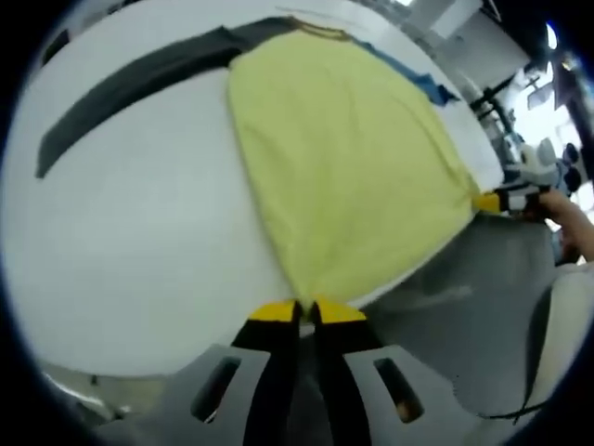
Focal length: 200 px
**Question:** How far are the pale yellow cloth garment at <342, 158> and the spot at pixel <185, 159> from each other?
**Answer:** It's about 132 mm.

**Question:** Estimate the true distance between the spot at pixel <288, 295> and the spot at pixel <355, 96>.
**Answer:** Looks like 229 mm.

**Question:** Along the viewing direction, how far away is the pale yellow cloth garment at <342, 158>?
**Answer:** It's 168 mm away.

